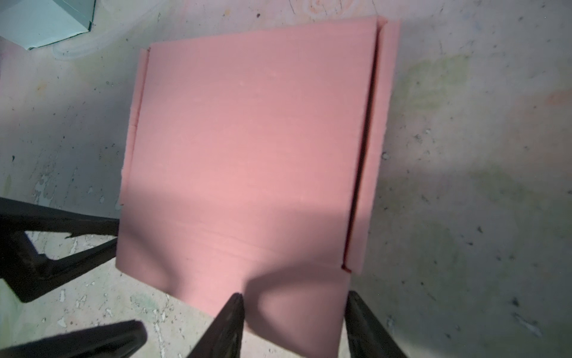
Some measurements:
Is the spot at pixel [351, 321] more distant from the camera than 20 cm? Format: JSON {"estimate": false}
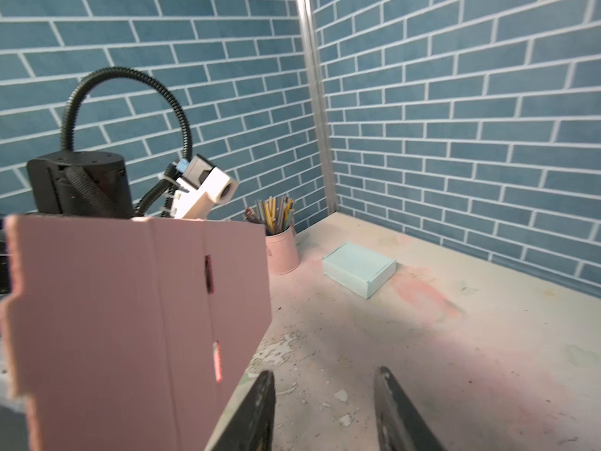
Is the spot at pixel [25, 175] more distant from the camera than 20 cm? Format: JSON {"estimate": true}
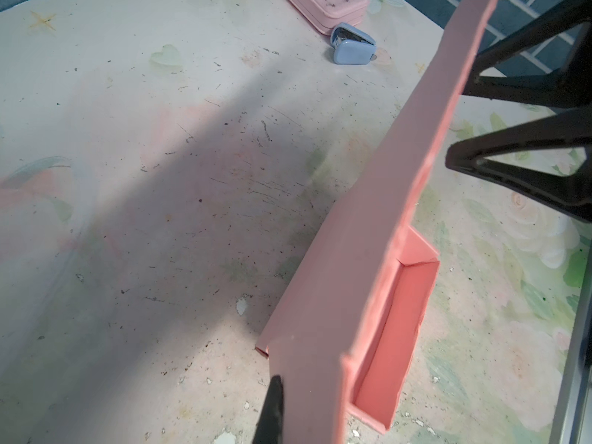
Is the spot at pixel [93, 362] more distant from the camera than 30 cm? Format: JSON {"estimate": false}
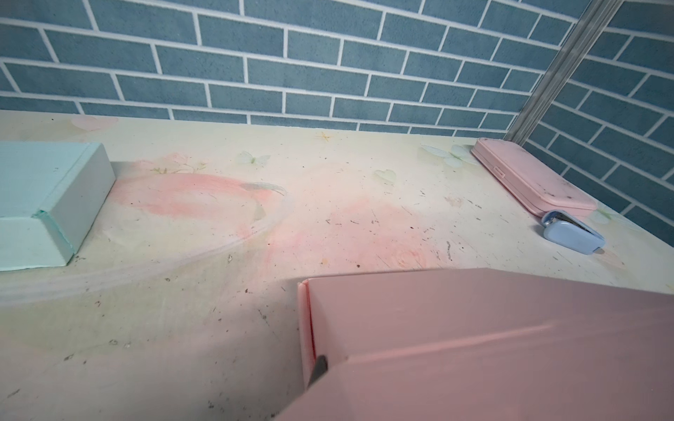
Is the spot at pixel [145, 100] more distant from the camera than 89 cm? Format: JSON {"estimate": false}
